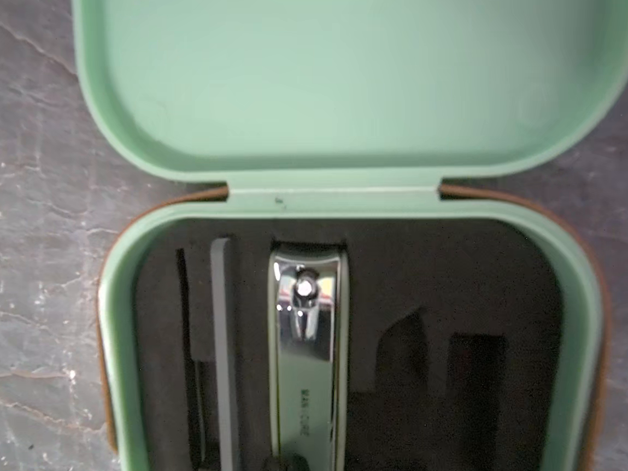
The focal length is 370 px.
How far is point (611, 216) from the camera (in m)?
0.087
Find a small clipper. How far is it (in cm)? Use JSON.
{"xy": [305, 271], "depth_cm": 8.5}
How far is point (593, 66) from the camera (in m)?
0.080
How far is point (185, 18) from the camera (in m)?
0.085
